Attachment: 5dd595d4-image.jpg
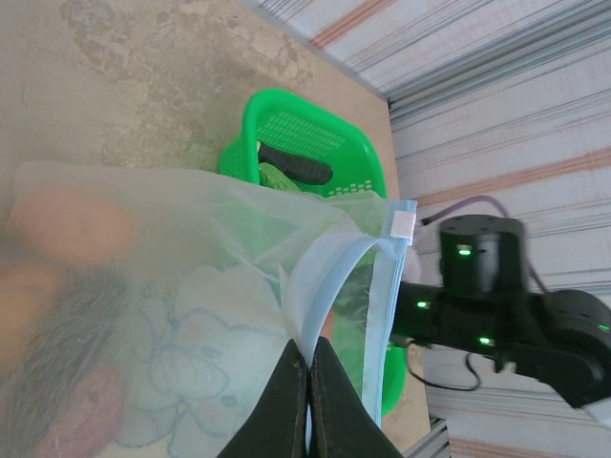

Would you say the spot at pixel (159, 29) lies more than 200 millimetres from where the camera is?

yes

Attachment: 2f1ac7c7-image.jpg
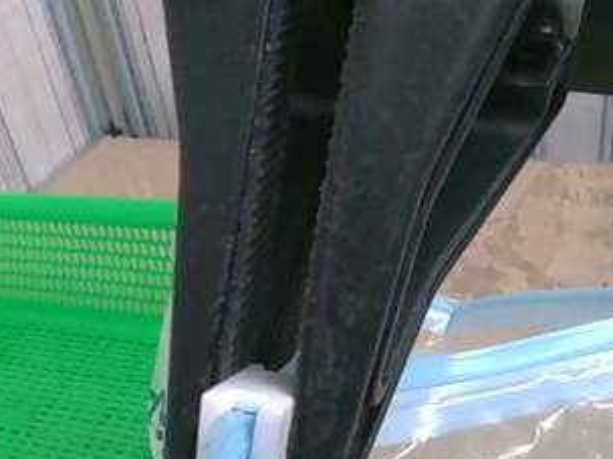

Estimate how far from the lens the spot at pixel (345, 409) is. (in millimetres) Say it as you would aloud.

seventy-seven millimetres

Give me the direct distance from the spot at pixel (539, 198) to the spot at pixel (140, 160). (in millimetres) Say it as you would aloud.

four hundred seven millimetres

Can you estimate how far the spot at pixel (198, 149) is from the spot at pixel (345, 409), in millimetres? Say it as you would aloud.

thirty millimetres

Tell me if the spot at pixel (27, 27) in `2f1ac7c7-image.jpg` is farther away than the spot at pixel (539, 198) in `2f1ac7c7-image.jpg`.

yes

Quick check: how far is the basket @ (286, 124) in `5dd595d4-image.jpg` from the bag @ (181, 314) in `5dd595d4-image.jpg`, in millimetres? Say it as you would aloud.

two hundred fifty-three millimetres

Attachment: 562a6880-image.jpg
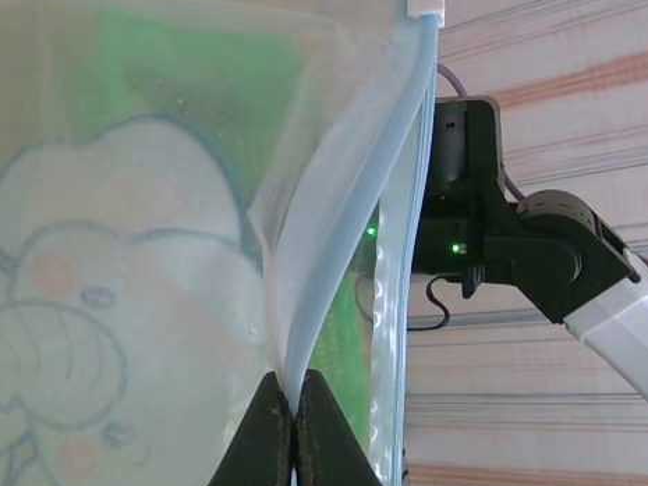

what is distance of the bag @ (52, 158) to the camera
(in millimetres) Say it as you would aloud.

two hundred ninety-one millimetres

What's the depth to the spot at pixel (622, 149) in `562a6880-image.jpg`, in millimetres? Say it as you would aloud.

seven hundred four millimetres

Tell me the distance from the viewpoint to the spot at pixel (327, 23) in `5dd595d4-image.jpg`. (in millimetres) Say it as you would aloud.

six hundred fifty-two millimetres

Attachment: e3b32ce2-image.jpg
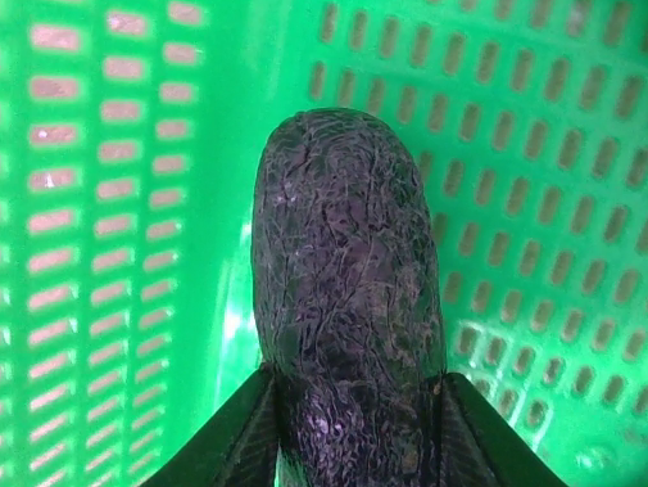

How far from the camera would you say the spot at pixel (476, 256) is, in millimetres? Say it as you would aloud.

one hundred five millimetres

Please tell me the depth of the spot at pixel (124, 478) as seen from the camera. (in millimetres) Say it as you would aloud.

one hundred twenty-nine millimetres

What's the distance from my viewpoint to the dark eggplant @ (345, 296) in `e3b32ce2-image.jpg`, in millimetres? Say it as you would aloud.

eighty-two millimetres

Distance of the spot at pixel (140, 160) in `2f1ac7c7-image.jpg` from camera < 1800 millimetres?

yes

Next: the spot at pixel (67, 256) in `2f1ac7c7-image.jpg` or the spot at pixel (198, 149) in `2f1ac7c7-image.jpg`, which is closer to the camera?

the spot at pixel (198, 149) in `2f1ac7c7-image.jpg`

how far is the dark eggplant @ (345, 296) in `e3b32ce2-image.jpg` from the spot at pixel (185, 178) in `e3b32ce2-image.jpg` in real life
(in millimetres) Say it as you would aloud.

forty-six millimetres

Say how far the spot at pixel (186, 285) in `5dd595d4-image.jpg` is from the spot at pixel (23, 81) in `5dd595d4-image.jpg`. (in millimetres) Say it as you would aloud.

two hundred twenty millimetres

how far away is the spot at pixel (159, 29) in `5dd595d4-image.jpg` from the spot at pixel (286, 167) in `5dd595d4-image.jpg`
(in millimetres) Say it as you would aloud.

two hundred eighteen millimetres

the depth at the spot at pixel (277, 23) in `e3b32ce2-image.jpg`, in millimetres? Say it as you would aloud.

one hundred millimetres

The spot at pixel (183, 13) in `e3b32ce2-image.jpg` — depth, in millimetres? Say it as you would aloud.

ninety millimetres

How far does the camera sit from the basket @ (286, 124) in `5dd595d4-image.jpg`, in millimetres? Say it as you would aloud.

four hundred fifty-five millimetres

